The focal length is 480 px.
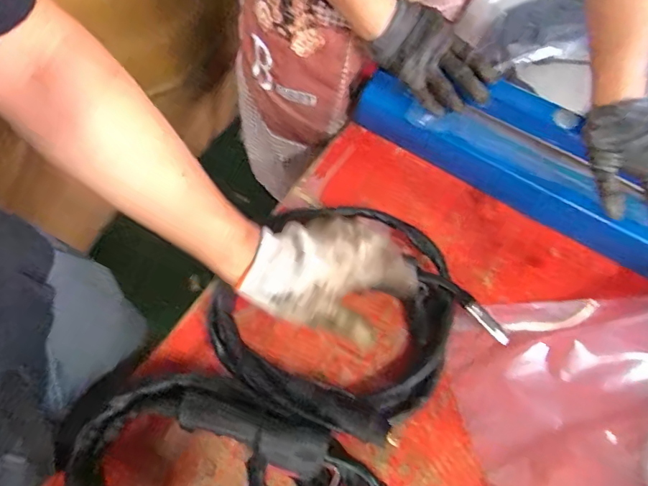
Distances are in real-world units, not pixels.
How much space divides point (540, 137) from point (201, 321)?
45.3 cm

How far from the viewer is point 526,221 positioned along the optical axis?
24.95 inches

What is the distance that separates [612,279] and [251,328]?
1.443 ft

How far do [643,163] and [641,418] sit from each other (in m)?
0.26

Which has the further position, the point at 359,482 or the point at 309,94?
the point at 309,94

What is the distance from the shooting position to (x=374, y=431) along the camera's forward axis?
0.49 m

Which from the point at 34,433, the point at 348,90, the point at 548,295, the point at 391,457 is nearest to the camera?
the point at 34,433

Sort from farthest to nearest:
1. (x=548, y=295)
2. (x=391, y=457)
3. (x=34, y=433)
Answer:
(x=548, y=295) → (x=391, y=457) → (x=34, y=433)

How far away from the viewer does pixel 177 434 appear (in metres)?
0.53

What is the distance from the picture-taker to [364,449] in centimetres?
52.3

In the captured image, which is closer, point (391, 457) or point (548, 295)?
point (391, 457)

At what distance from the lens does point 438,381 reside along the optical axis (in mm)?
549

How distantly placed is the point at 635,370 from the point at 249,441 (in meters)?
0.41

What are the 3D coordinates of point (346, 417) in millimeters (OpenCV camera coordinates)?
(23, 180, 497)

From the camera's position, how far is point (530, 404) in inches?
20.69

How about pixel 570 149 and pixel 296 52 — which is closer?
pixel 570 149

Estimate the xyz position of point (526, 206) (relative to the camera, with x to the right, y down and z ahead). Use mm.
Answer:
(265, -47, 629)

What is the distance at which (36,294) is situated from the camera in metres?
0.42

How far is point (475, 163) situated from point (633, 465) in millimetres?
371

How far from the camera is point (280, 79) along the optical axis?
65.3 cm

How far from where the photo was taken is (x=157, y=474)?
1.665ft

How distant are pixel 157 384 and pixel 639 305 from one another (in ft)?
1.77

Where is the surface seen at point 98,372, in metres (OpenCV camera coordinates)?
(-0.247, 0.142, 0.528)
